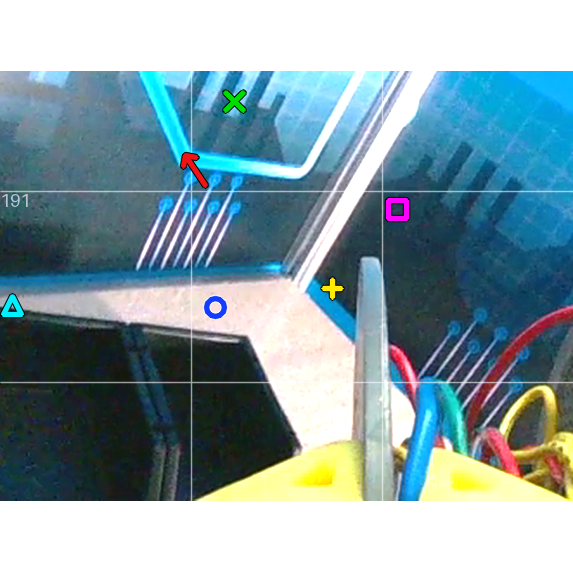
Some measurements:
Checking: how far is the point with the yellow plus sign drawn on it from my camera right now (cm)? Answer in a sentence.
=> In this image, the depth of the point with the yellow plus sign drawn on it is roughly 102.9 centimetres.
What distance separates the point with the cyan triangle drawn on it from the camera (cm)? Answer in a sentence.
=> Looking through the camera, the point with the cyan triangle drawn on it is about 69.3 centimetres away.
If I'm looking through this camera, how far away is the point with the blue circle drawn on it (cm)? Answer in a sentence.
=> From the viewpoint of this photo, the point with the blue circle drawn on it is 84.5 centimetres away.
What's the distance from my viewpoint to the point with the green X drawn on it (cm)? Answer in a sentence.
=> The range from the camera to the point with the green X drawn on it is 76.5 centimetres.
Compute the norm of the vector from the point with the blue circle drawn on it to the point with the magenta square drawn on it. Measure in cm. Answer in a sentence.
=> The point with the magenta square drawn on it lies at a distance from the point with the blue circle drawn on it of about 29.6 centimetres.
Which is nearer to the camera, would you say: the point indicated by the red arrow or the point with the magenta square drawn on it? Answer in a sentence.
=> Comparing the point indicated by the red arrow with the point with the magenta square drawn on it, the nearer to the camera is the point indicated by the red arrow.
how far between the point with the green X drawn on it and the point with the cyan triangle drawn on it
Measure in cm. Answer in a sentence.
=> The point with the cyan triangle drawn on it lies at a distance from the point with the green X drawn on it of about 31.3 centimetres.
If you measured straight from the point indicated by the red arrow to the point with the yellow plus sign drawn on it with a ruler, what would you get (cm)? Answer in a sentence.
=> The distance from the point indicated by the red arrow to the point with the yellow plus sign drawn on it is 34.8 centimetres.
